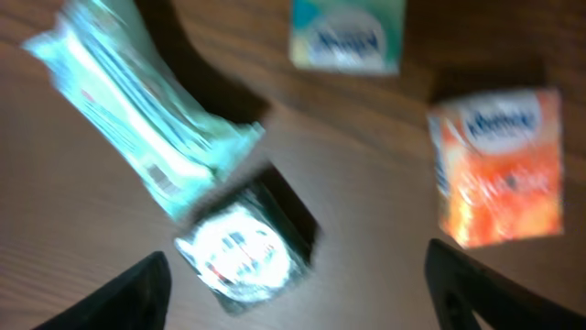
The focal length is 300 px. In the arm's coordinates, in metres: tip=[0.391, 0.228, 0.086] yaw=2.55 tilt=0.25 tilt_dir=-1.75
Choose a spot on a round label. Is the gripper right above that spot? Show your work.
Round label: at (501, 119)
Where the gripper would land: (305, 189)
Offset right in the picture ≈ 0.093 m
Offset up in the picture ≈ 0.046 m
Picture right, in the arm's axes = (cos(yaw), sin(yaw)) = (cos(2.55), sin(2.55)) = (-0.830, 0.558)
Picture up, in the arm's axes = (-sin(yaw), cos(yaw)) = (-0.558, -0.830)
Move = offset right × picture right + offset up × picture up = 0.093 × (-0.830, 0.558) + 0.046 × (-0.558, -0.830) = (-0.103, 0.014) m
New position = tip + move = (0.391, 0.228) + (-0.103, 0.014) = (0.288, 0.242) m
Distance to move = √((-0.103)² + 0.014²) = 0.104 m
Lined up (within 0.02 m)? 0.104 ≥ 0.02, so no
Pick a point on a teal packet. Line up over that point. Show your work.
Teal packet: at (346, 31)
Where the gripper would land: (305, 189)
Offset right in the picture ≈ 0.019 m
Offset up in the picture ≈ 0.085 m
Picture right, in the arm's axes = (cos(yaw), sin(yaw)) = (cos(2.55), sin(2.55)) = (-0.830, 0.558)
Picture up, in the arm's axes = (-sin(yaw), cos(yaw)) = (-0.558, -0.830)
Move = offset right × picture right + offset up × picture up = 0.019 × (-0.830, 0.558) + 0.085 × (-0.558, -0.830) = (-0.063, -0.060) m
New position = tip + move = (0.391, 0.228) + (-0.063, -0.060) = (0.328, 0.168) m
Distance to move = √((-0.063)² + (-0.060)²) = 0.087 m
Lined up before moving (within 0.02 m)? 0.087 ≥ 0.02, so no
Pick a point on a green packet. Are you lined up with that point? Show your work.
Green packet: at (181, 146)
Where the gripper would land: (305, 189)
Offset right in the picture ≈ -0.061 m
Offset up in the picture ≈ 0.031 m
Picture right, in the arm's axes = (cos(yaw), sin(yaw)) = (cos(2.55), sin(2.55)) = (-0.830, 0.558)
Picture up, in the arm's axes = (-sin(yaw), cos(yaw)) = (-0.558, -0.830)
Move = offset right × picture right + offset up × picture up = -0.061 × (-0.830, 0.558) + 0.031 × (-0.558, -0.830) = (0.033, -0.060) m
New position = tip + move = (0.391, 0.228) + (0.033, -0.060) = (0.424, 0.168) m
Distance to move = √(0.033² + (-0.060)²) = 0.068 m
Lined up (within 0.02 m)? 0.068 ≥ 0.02, so no
